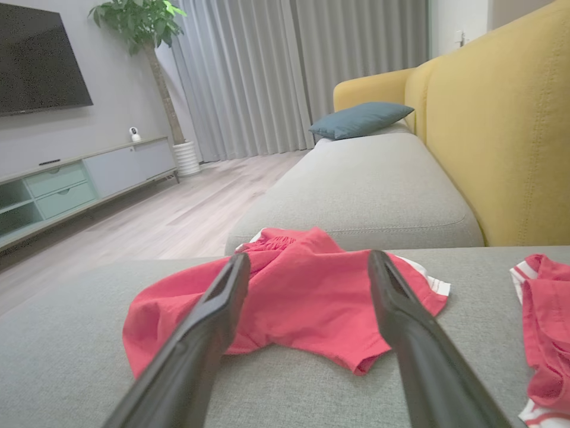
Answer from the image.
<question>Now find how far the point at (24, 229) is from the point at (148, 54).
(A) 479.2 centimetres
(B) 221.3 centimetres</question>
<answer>(B)</answer>
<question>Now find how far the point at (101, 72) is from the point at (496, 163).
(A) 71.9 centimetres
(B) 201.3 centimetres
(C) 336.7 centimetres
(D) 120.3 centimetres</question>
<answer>(C)</answer>
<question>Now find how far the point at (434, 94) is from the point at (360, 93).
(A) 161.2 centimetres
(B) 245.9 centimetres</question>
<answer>(A)</answer>
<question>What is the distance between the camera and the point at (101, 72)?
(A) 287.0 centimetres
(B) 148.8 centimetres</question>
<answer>(A)</answer>
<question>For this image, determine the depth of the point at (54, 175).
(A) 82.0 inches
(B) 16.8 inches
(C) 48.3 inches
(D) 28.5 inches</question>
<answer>(A)</answer>
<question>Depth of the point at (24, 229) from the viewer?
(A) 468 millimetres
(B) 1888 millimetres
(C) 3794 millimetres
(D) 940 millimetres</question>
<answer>(B)</answer>
